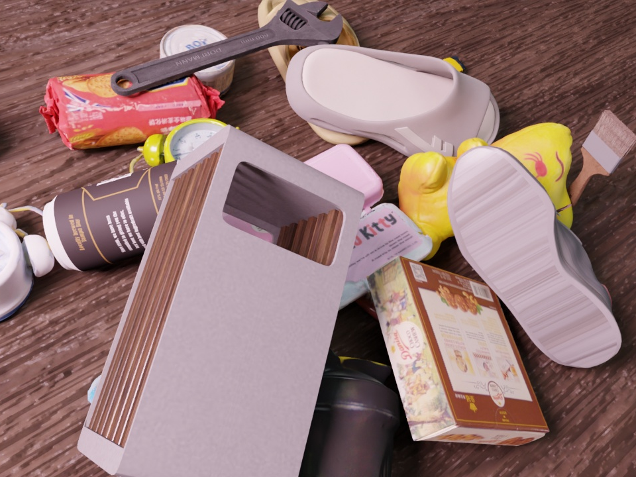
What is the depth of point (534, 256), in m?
0.535
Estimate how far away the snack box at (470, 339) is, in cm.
51.7
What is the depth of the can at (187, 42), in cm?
69.7
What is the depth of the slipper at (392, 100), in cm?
65.2
